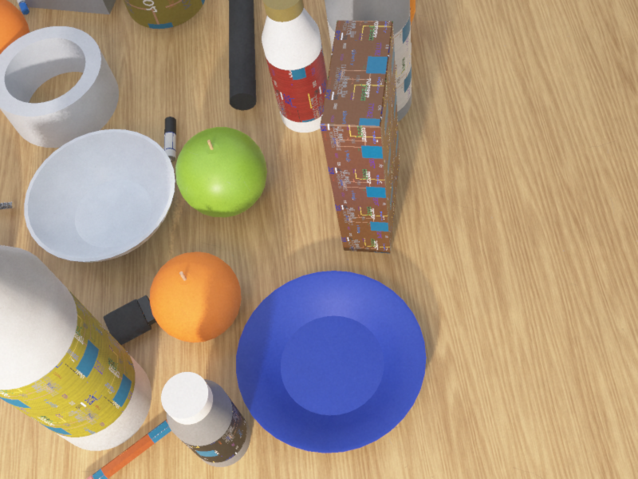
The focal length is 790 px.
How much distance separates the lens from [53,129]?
0.710 metres

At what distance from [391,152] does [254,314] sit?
0.162 meters

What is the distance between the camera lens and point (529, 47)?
28.59 inches

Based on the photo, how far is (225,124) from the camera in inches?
28.51

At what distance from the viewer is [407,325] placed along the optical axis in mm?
592

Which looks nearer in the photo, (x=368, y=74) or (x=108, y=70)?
(x=368, y=74)

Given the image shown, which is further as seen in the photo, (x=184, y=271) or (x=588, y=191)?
(x=588, y=191)

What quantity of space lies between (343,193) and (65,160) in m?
0.271

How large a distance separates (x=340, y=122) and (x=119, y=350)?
8.74 inches

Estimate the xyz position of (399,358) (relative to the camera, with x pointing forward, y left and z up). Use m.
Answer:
(0.588, -0.060, -0.089)

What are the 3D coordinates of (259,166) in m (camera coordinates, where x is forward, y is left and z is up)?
(0.639, 0.048, 0.059)

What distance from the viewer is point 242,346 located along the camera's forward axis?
1.959 ft

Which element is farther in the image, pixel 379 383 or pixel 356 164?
pixel 379 383

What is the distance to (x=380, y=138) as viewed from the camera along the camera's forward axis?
50.2 cm

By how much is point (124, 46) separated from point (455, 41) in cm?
32.5

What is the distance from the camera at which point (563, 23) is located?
0.735 metres

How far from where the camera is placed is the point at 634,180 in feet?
2.128
